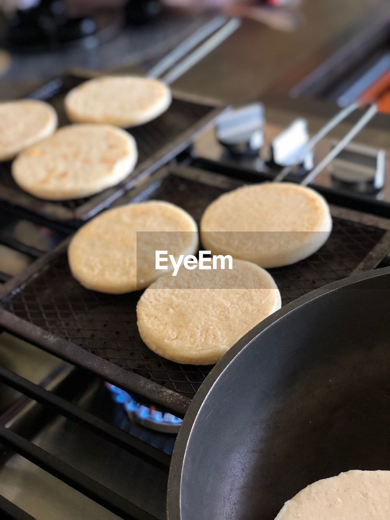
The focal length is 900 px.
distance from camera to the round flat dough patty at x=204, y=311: 63.2 cm.
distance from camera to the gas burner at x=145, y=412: 63.8 cm.
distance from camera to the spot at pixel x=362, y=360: 58.1 cm.
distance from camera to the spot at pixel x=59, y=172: 78.2 cm.
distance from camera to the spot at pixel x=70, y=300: 69.0 cm.
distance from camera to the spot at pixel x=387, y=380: 57.9 cm.
